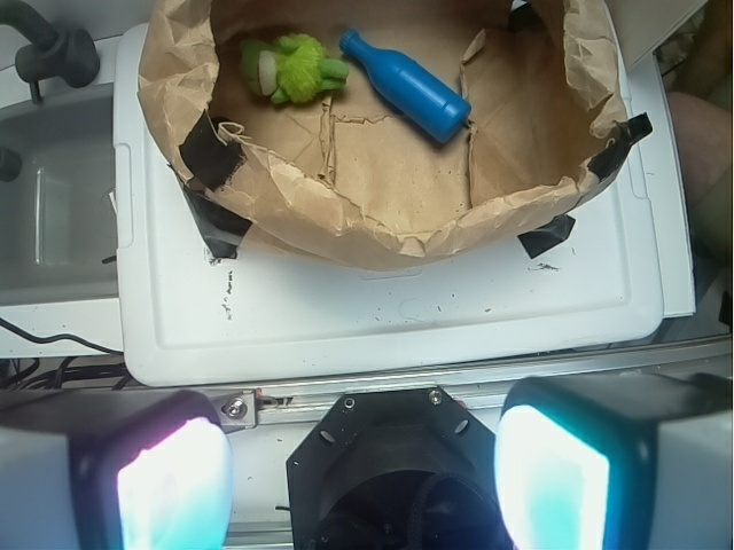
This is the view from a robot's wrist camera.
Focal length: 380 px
Can you tell how far the blue bottle at (407,87) is from the camera? -> 266 mm
what is distance of point (556,364) to the camera -> 279 mm
From the camera, how far is the white lid at (377,320)? -> 280 mm
how far away is point (373,374) from the camera in this shot -> 279 mm
Which is at less depth: point (516,253) or point (327,244)? -> point (327,244)
Work out how far point (611,202) is from the camera's viewpoint. -> 285 mm
